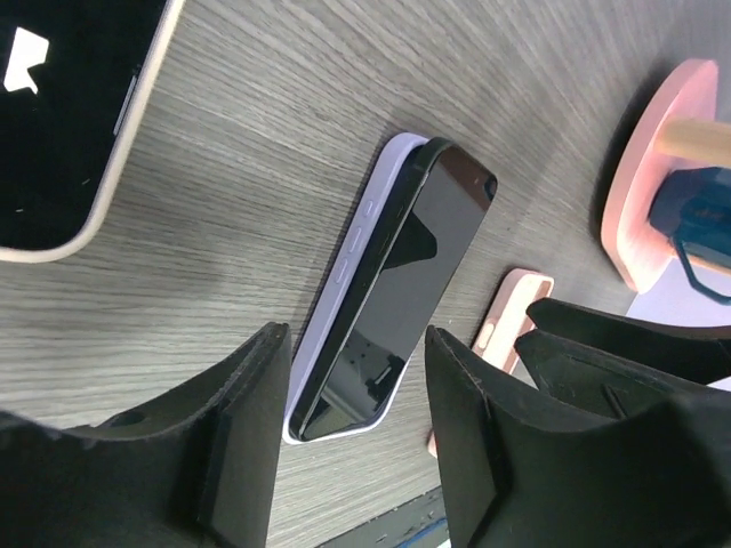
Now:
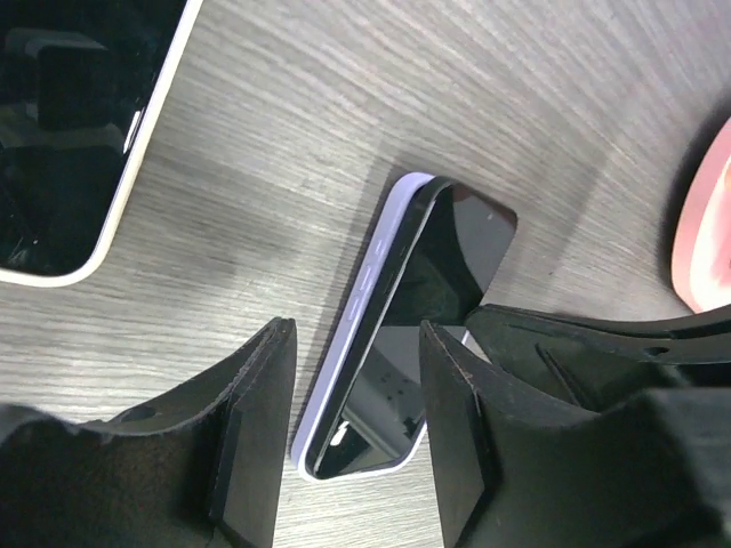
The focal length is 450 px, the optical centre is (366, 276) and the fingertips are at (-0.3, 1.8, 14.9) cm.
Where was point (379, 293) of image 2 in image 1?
[372, 255]
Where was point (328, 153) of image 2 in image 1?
[326, 107]
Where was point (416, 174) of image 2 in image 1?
[410, 133]
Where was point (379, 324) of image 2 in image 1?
[373, 286]
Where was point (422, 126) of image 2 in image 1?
[415, 80]
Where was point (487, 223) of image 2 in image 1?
[473, 186]
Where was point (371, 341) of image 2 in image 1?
[364, 302]
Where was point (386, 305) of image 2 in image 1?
[380, 267]
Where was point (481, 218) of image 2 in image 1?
[469, 182]
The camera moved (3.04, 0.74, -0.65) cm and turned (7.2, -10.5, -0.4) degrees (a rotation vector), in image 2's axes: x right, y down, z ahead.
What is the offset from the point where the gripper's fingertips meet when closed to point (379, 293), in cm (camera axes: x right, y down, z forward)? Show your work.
Match in image 1: (372, 255)
Lens distortion: small
Corrected for the turn = (372, 255) rotated by (-7.2, 10.5, 0.4) degrees = (456, 312)
Shift in x = 456 - 379 = 77 px
Pixels from centre = 456 - 366 = 90 px
Depth = (focal length * move right - pixels from centre * move ahead) / shift = (450 * 3.04 - 90 * (-0.65)) / 77 = (1368 - (-58.5)) / 77 = 1426.5 / 77 = 18.5 cm
Right of the camera = (x - centre x) * depth / focal length = (379 - 366) * 18.5 / 450 = 0.5 cm
Down from the camera = (y - centre y) * depth / focal length = (293 - 276) * 18.5 / 450 = 0.7 cm
Offset = (right, down, depth) - fingertips = (0.5, 0.7, 18.5) - (-0.3, 1.8, 14.9) = (0.8, -1.1, 3.6) cm
If I closed now, would that point be between the fingertips? no
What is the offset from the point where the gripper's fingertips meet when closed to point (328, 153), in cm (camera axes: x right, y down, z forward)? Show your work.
Match in image 1: (326, 107)
Lens distortion: small
Corrected for the turn = (326, 107) rotated by (-7.2, 10.5, 0.4) degrees = (410, 169)
Shift in x = 410 - 328 = 82 px
Pixels from centre = 410 - 366 = 44 px
Depth = (focal length * move right - pixels from centre * move ahead) / shift = (450 * 3.04 - 44 * (-0.65)) / 82 = (1368 - (-28.6)) / 82 = 1396.6 / 82 = 17.0 cm
Right of the camera = (x - centre x) * depth / focal length = (328 - 366) * 17.0 / 450 = -1.4 cm
Down from the camera = (y - centre y) * depth / focal length = (153 - 276) * 17.0 / 450 = -4.6 cm
Offset = (right, down, depth) - fingertips = (-1.4, -4.6, 17.0) - (-0.3, 1.8, 14.9) = (-1.1, -6.4, 2.1) cm
If I closed now, would that point be between the fingertips? no
